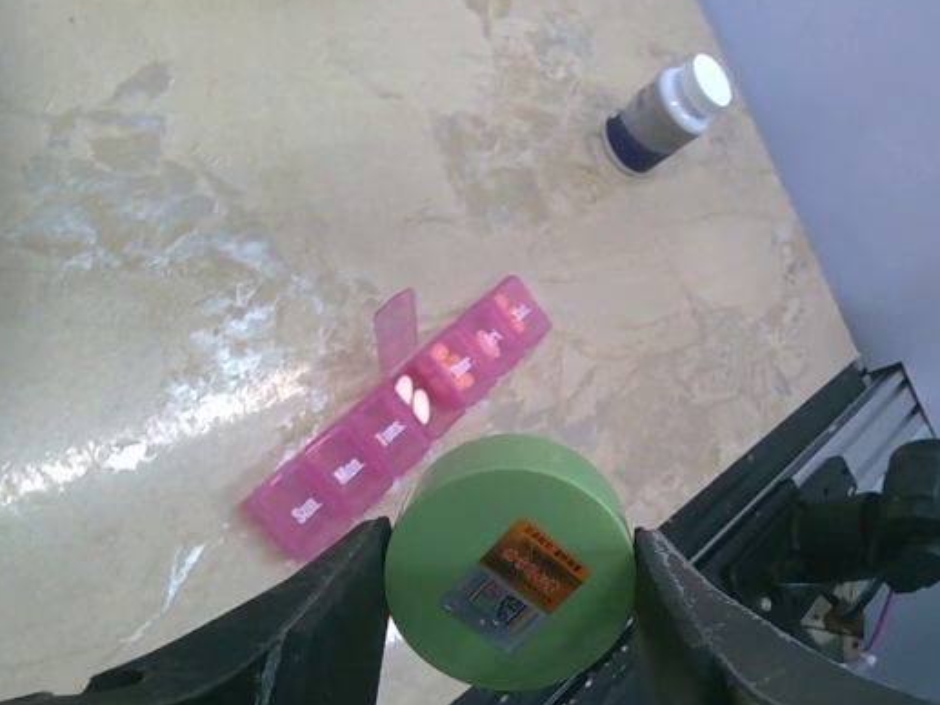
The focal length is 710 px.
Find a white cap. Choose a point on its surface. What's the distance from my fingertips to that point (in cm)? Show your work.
Where the fingertips would meet: at (510, 539), depth ≈ 14.8 cm
White cap: at (706, 88), depth ≈ 47.4 cm
Forward = object depth - fingertip depth = 47.4 - 14.8 = 32.6 cm
Right of the fingertips ≈ 11.4 cm
Down from the fingertips ≈ -24.9 cm
Total distance = √(forward² + right² + down²) = √(32.6² + 11.4² + (-24.9)²) = 42.6 cm
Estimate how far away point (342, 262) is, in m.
0.37
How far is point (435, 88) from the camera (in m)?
0.44
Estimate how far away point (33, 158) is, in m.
0.29
